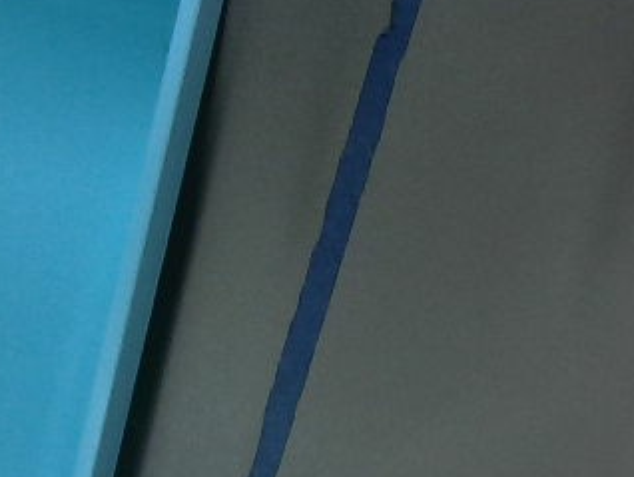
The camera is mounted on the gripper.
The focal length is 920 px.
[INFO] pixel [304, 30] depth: 301 millimetres
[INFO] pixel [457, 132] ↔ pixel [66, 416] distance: 161 millimetres
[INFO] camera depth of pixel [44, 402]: 309 millimetres
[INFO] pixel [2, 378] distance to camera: 308 millimetres
